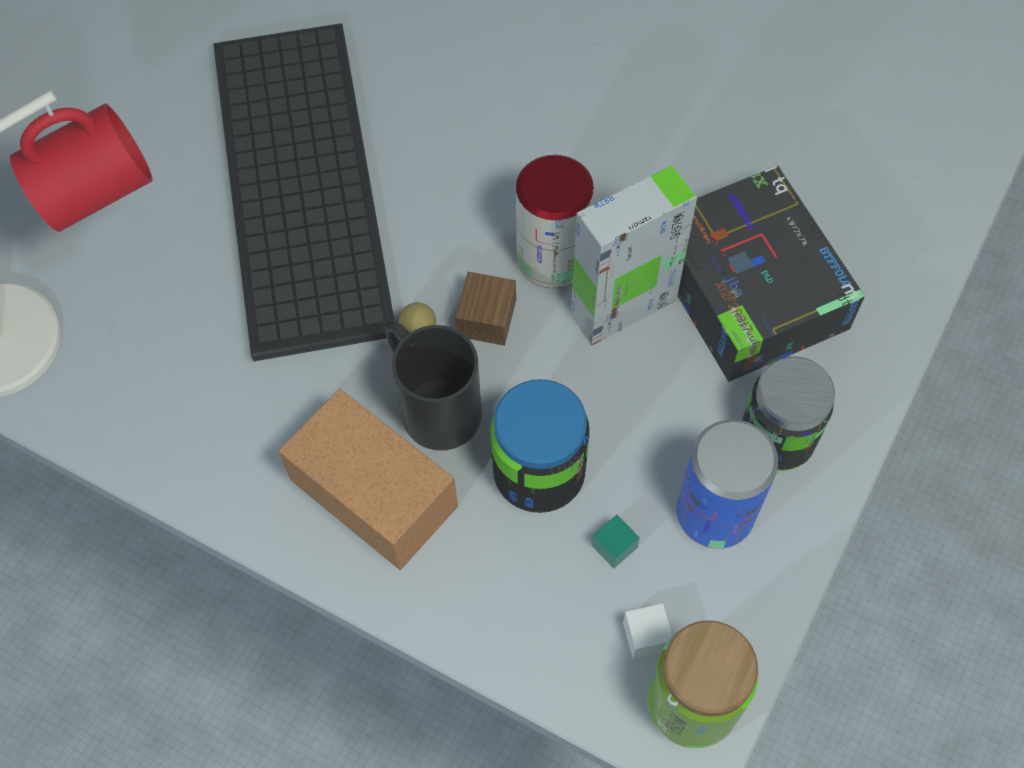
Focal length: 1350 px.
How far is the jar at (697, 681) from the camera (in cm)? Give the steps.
Real span ≈ 6.8 cm
Endpoints: (658, 662), (747, 706)
Span in pixels = √((747 − 658)² + (706 − 662)²) = 99 px
Depth = focal length × real span ÷ span in pixels = 1350 × 6.8 ÷ 99 = 92.7 cm
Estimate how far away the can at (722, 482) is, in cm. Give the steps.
Real span ≈ 6.3 cm
Endpoints: (686, 470), (765, 497)
Span in pixels = √((765 − 686)² + (497 − 470)²) = 83 px
Depth = focal length × real span ÷ span in pixels = 1350 × 6.3 ÷ 83 = 102.5 cm
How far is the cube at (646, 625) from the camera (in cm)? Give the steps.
Real span ≈ 3.7 cm
Endpoints: (642, 608), (653, 654)
Span in pixels = √((653 − 642)² + (654 − 608)²) = 47 px
Depth = focal length × real span ÷ span in pixels = 1350 × 3.7 ÷ 47 = 106.3 cm
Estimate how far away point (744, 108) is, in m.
1.318
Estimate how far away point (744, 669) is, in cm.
95.7
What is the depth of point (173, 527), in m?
1.137
